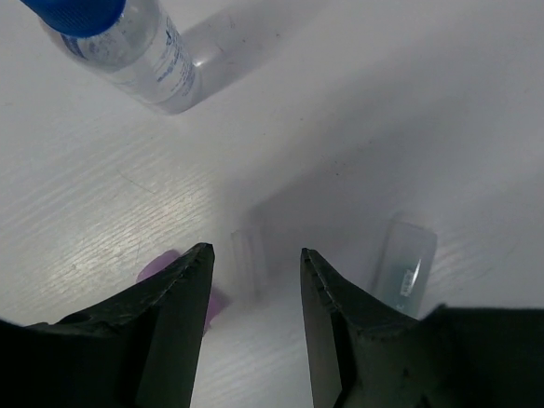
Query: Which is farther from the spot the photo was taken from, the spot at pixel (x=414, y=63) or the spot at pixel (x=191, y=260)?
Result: The spot at pixel (x=414, y=63)
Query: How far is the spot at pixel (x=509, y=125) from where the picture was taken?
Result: 185 millimetres
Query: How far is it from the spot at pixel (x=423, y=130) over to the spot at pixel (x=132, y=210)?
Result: 151 millimetres
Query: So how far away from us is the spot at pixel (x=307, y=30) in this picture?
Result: 179 millimetres
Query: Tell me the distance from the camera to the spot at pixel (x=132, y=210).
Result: 183 millimetres
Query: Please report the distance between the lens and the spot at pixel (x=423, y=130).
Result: 184 millimetres
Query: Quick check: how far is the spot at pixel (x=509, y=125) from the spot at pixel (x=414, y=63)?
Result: 58 millimetres
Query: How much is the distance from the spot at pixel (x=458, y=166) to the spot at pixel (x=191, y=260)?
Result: 142 millimetres
